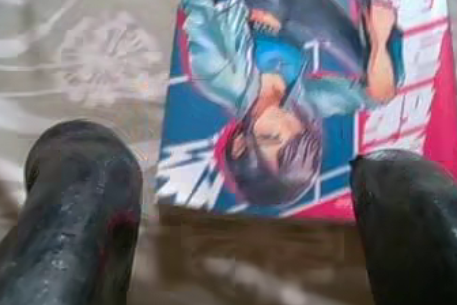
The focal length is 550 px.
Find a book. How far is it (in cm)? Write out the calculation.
Position in the image: (312, 51)
Edges: (174, 37), (452, 59)
Apparent span = √((452 − 174)² + (59 − 37)²) = 279 px
True span ≈ 13.1 cm
Depth = focal length × true span / apparent span = 550 × 13.1 / 279 = 25.8 cm
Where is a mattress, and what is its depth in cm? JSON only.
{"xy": [34, 22], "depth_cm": 27.3}
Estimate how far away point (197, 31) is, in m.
0.259
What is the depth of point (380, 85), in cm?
24.9
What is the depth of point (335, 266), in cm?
23.8
